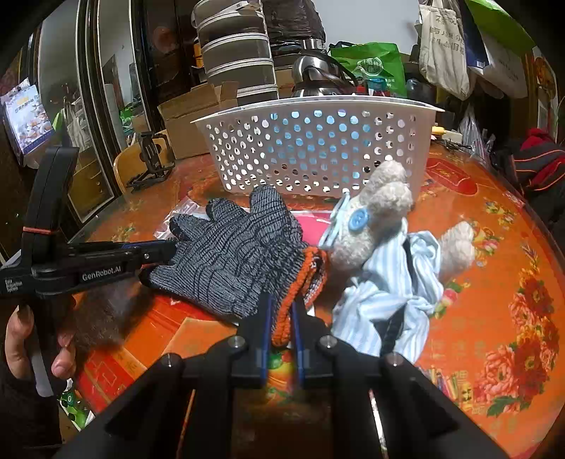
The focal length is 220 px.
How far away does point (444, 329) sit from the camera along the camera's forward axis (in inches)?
4.46

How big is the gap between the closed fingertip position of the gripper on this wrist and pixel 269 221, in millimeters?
68

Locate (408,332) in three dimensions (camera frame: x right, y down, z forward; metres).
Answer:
(0.063, 0.044, 0.087)

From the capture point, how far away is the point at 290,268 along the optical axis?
132 mm

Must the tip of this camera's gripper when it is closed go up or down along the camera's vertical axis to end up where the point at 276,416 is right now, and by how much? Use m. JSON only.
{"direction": "down", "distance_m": 0.064}

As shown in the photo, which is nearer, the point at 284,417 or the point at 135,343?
the point at 284,417

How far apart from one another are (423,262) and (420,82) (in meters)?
1.246

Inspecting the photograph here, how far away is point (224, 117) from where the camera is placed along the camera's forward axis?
21.3 centimetres

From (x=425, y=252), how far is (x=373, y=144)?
0.126 metres

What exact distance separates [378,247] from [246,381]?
0.282ft

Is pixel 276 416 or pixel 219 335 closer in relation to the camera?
pixel 276 416

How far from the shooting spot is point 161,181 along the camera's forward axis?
0.458 meters

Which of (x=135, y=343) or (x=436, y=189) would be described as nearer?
(x=135, y=343)

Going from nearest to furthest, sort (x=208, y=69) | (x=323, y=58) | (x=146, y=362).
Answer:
(x=146, y=362)
(x=323, y=58)
(x=208, y=69)

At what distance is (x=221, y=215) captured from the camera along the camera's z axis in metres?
0.208

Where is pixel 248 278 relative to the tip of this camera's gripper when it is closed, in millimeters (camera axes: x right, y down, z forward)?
(-23, -12, 19)

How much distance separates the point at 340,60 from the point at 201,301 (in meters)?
1.277

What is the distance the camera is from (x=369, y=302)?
88 millimetres

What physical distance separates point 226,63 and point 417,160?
25.50 inches

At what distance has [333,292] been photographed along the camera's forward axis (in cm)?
15.2

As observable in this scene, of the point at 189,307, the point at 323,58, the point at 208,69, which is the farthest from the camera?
the point at 208,69

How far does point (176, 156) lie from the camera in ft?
1.959

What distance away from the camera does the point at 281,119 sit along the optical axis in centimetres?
19.4

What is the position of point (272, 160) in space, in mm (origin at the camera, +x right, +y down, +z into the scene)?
(-9, -94, 238)

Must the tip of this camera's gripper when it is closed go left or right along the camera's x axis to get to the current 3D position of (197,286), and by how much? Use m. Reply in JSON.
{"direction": "left", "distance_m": 0.064}

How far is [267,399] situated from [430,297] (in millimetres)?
108

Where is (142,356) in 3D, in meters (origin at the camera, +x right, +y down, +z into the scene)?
(-0.111, 0.092, 0.132)
